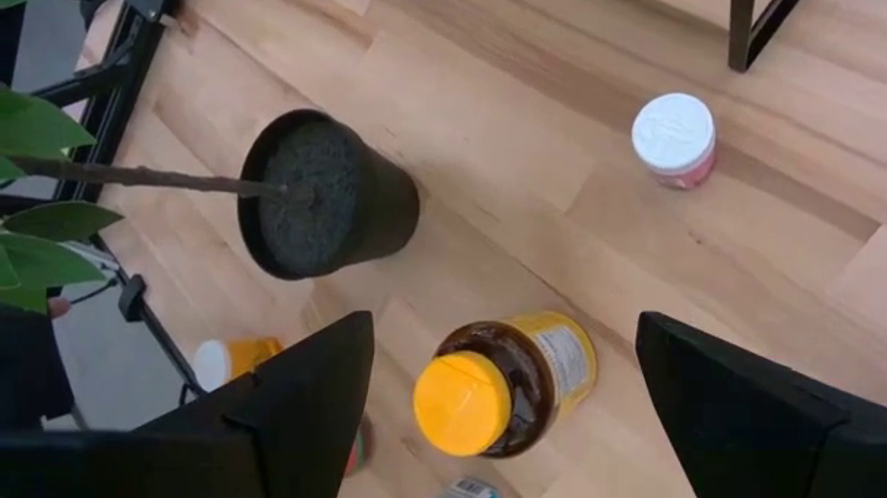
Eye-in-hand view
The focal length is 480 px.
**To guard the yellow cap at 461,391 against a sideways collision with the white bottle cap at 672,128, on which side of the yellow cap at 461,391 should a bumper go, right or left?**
right

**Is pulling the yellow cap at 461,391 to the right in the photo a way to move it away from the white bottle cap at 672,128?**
no

